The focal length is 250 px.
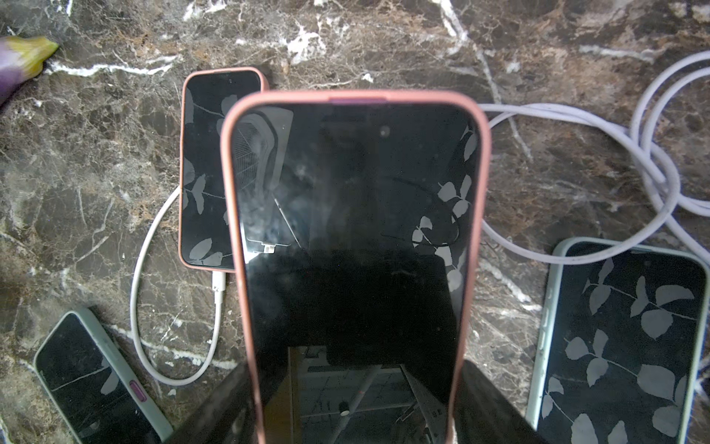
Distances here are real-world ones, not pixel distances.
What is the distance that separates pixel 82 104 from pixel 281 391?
335mm

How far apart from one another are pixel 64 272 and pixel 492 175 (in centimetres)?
39.5

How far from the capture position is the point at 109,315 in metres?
0.234

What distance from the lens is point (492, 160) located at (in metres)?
0.172

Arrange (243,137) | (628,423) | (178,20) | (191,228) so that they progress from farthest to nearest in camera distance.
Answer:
(178,20)
(191,228)
(628,423)
(243,137)

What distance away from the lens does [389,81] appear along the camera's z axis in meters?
0.188

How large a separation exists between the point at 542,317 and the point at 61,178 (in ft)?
1.429

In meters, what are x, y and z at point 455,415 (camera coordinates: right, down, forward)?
(0.037, 0.062, 0.088)

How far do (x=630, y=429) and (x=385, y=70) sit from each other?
10.29 inches

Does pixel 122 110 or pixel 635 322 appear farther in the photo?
pixel 122 110

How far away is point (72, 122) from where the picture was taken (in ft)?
0.820

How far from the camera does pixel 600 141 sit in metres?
0.159

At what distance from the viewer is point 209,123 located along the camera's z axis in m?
0.204

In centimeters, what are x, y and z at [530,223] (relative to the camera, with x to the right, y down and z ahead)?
(12.0, -0.3, 16.6)

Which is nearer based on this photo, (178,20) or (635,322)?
(635,322)

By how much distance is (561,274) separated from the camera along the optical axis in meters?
0.153

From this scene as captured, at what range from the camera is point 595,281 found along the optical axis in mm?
150
